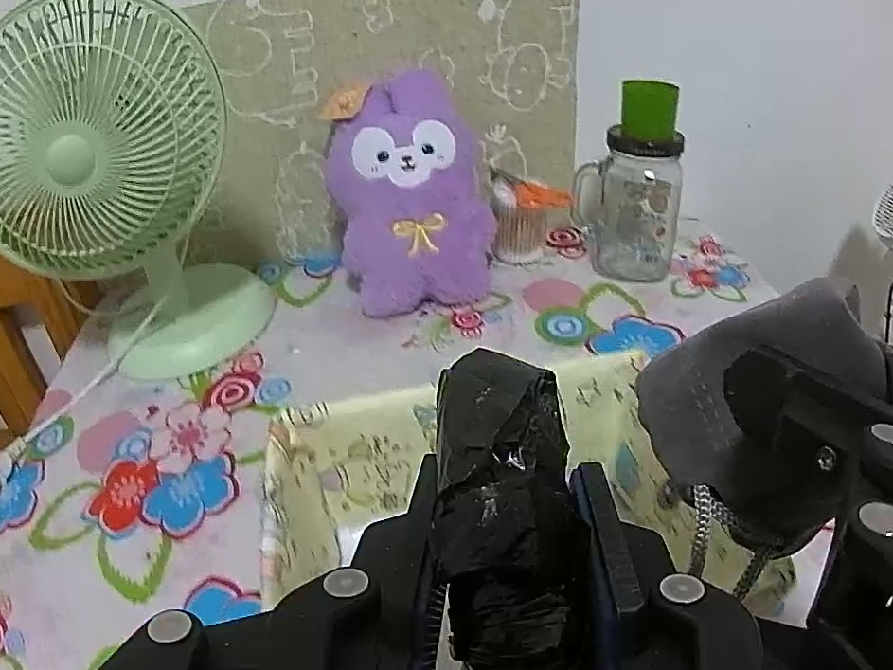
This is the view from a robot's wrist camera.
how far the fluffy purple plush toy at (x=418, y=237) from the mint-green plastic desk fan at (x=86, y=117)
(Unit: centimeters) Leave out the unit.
28.3
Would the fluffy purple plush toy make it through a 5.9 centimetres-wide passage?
nope
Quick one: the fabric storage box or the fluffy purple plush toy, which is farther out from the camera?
fluffy purple plush toy
